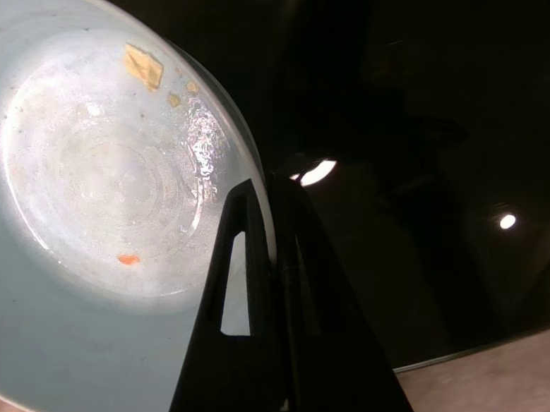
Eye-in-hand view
How far into the scene is pixel (488, 87), counting from the camera? Maybe 17.1 centimetres.
How far into the scene is pixel (462, 200), counting from the camera? Maybe 18.8 centimetres.
How far into the scene is pixel (342, 141), counting from the camera? Maybe 18.7 centimetres.
How far into the scene is pixel (505, 63), counting from the camera? Maybe 16.7 centimetres.
How far into the scene is pixel (426, 48), counting from the camera? Maybe 17.0 centimetres.
How far into the scene is pixel (451, 152), counting from the camera? Maybe 18.2 centimetres.
Is pixel (258, 70) more distant from the camera than 36 centimetres? Reply YES or NO. NO
How far are pixel (342, 141) and pixel (505, 63) from each other? The distance is about 6.1 centimetres.
